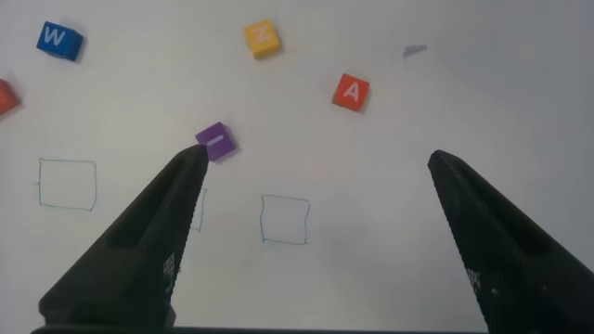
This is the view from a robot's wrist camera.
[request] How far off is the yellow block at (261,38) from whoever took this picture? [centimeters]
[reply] The camera is 31.0 centimeters from the yellow block at (261,38).
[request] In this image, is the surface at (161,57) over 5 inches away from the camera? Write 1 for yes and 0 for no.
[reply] 1
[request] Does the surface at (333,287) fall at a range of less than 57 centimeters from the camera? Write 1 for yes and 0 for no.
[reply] 1
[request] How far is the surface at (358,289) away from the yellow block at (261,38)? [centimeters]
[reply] Around 28.2 centimeters, point to point.
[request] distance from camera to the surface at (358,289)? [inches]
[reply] I'd say 12.6 inches.
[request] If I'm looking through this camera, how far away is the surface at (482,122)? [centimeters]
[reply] The camera is 33.4 centimeters from the surface at (482,122).
